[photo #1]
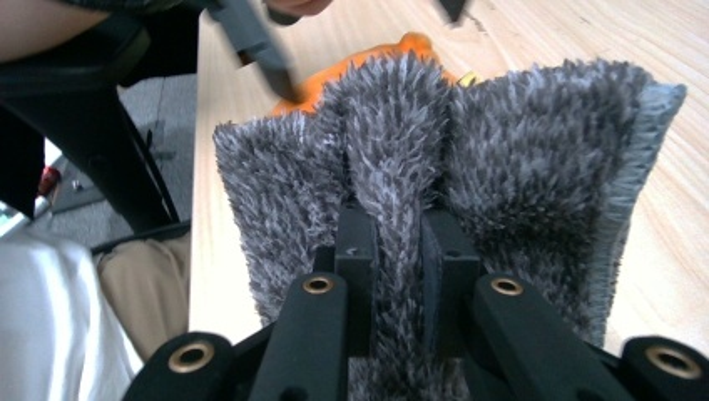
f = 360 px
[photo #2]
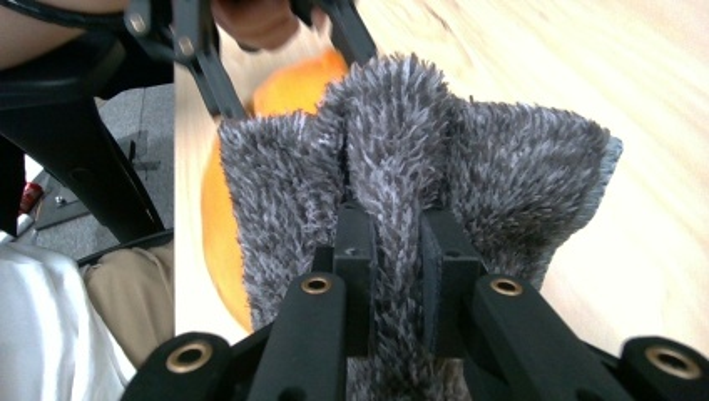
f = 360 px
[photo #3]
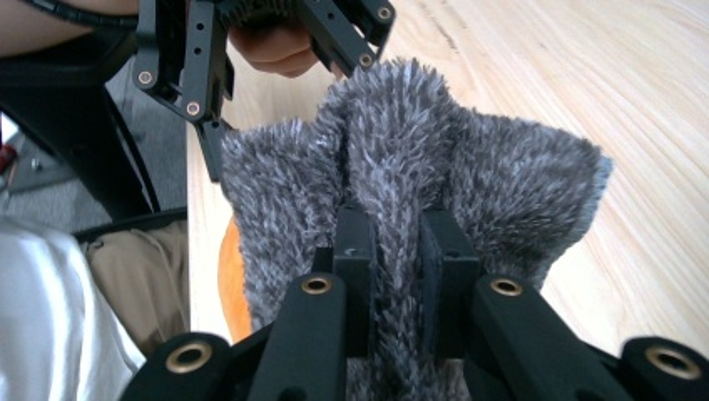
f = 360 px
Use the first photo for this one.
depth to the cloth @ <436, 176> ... 8.5 centimeters
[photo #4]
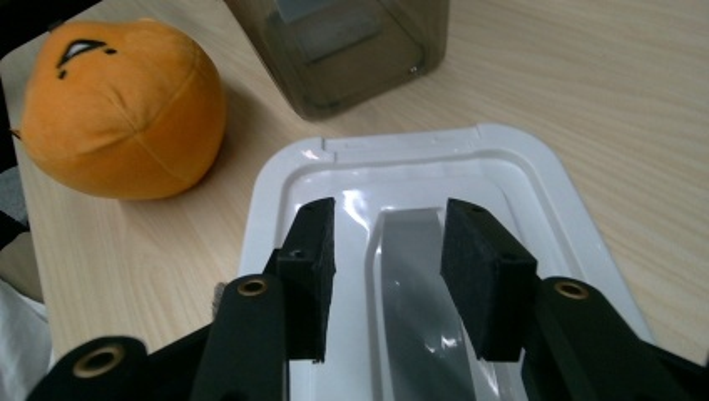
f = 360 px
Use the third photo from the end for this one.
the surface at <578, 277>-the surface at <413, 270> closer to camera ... the surface at <413, 270>
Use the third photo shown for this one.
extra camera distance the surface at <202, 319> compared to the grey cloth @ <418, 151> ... 14.1 centimeters
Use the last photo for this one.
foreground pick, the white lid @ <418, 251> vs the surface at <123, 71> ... the white lid @ <418, 251>
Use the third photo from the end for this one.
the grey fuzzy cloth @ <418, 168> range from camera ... 7.9 centimeters
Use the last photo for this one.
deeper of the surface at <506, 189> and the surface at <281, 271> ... the surface at <506, 189>
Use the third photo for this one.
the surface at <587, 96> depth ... 31.0 centimeters
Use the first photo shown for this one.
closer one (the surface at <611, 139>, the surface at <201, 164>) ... the surface at <611, 139>
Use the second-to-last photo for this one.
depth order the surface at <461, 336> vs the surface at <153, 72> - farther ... the surface at <153, 72>
